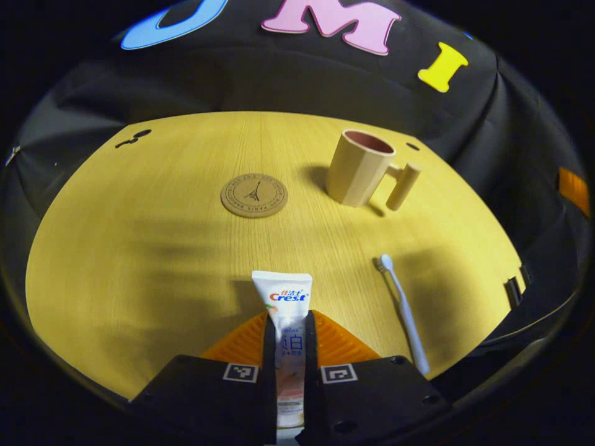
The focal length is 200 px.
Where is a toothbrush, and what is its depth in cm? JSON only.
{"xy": [382, 262], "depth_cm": 21.3}
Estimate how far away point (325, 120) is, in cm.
51.1
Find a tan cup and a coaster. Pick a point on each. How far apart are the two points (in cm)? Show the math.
Tan cup: pixel (363, 157), depth ≈ 20.9 cm
Coaster: pixel (253, 192), depth ≈ 26.4 cm
Gap in the image plane ≈ 14.3 cm
Depth gap = 26.4 − 20.9 = 5.5 cm
Straight-line distance = √(gap in the image plane² + depth gap²) = √(14.3² + 5.5²) = 15.3 cm
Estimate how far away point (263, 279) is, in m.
0.123
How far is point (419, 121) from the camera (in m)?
0.520
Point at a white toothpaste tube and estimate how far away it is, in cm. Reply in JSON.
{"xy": [283, 288], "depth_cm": 12.6}
